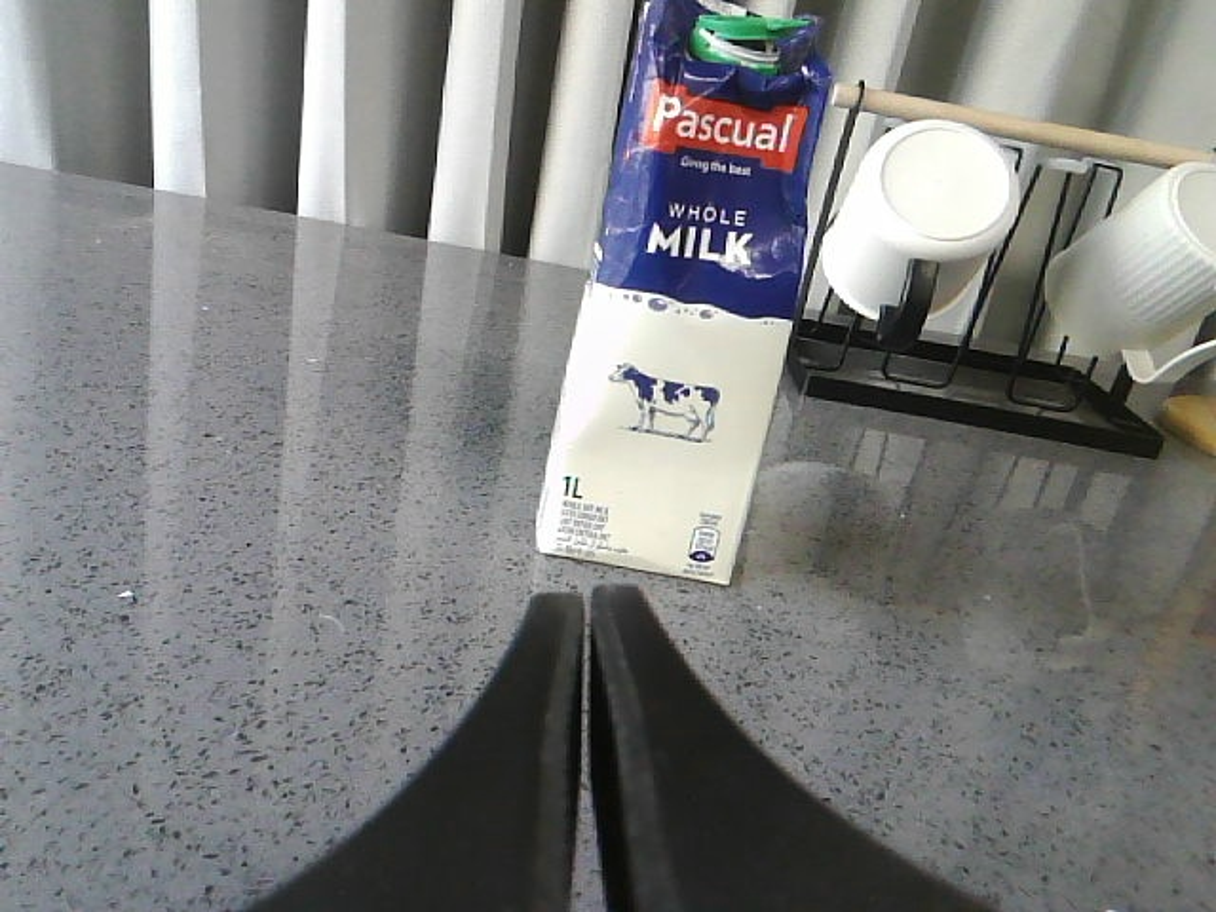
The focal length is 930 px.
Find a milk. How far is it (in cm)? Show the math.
Location: (688, 285)
Endpoints: (594, 268), (795, 310)
Size in pixels = sqrt((795 - 594)^2 + (310 - 268)^2) = 205 px
True size ≈ 6.8 cm
Depth = focal length * true size / size in pixels = 930 * 6.8 / 205 = 30.8 cm
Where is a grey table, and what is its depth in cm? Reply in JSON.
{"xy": [249, 477], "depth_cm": 37.0}
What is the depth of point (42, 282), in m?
0.53
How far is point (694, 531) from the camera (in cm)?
34.2
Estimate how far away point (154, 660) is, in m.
0.27
